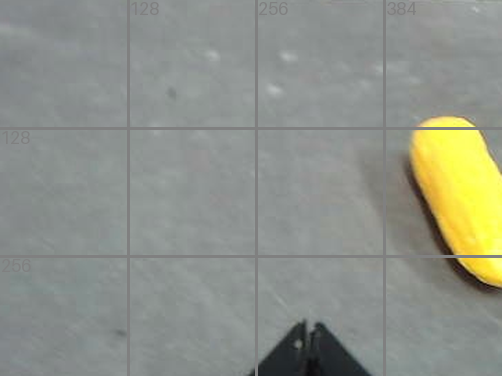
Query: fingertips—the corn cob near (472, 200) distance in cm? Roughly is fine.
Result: 20
